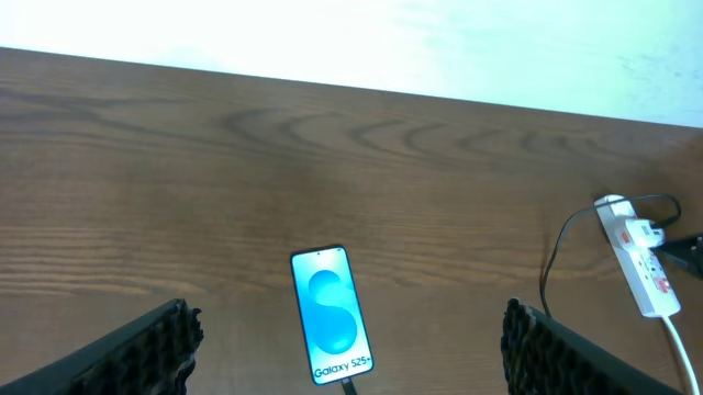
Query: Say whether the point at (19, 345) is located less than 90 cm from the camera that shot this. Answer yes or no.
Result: yes
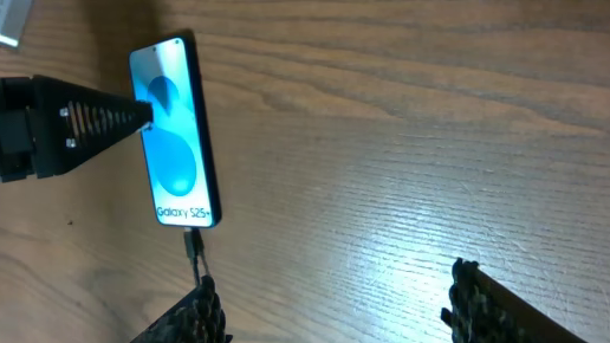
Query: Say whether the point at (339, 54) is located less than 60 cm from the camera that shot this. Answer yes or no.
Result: yes
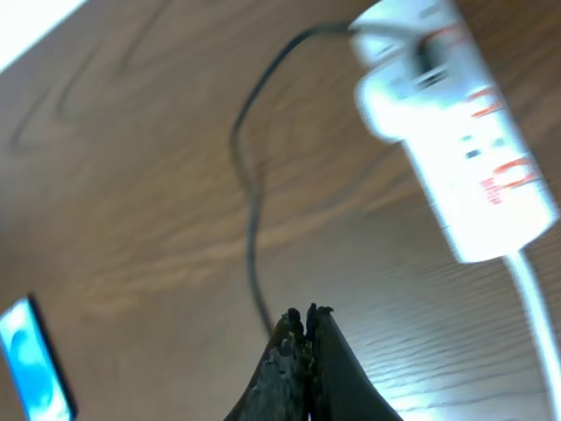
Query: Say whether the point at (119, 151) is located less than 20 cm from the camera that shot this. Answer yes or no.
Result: no
